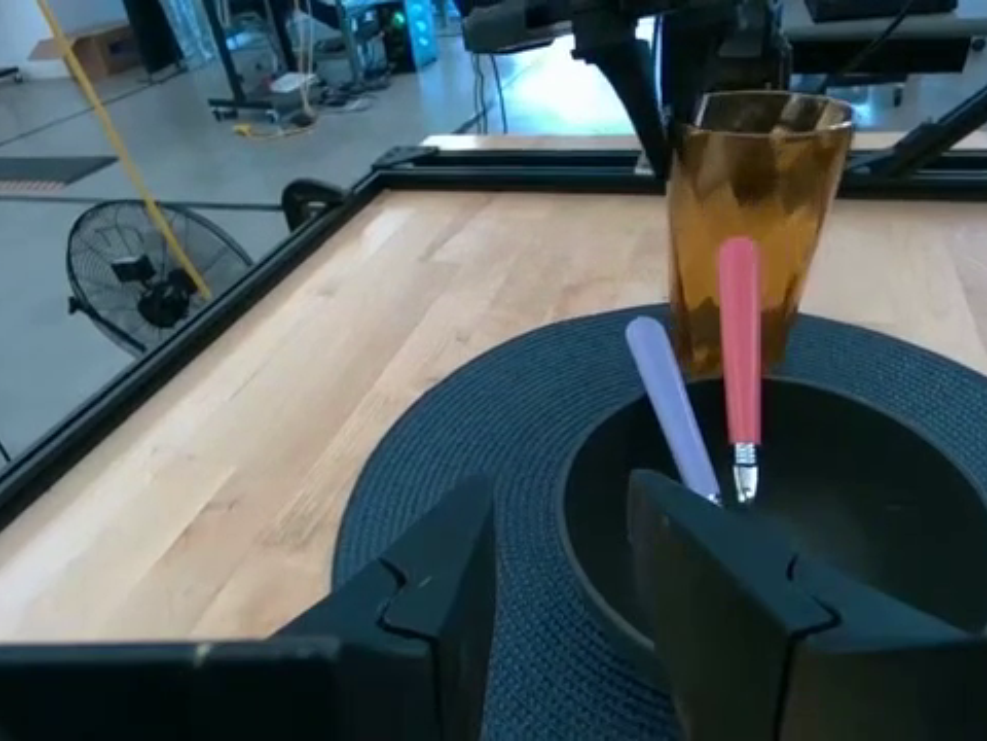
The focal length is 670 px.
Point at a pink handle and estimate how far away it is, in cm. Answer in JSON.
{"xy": [739, 256], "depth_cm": 30.2}
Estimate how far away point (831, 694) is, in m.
0.052
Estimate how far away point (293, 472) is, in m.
0.397
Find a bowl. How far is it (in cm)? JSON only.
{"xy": [870, 501], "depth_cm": 27.0}
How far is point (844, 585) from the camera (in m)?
0.066
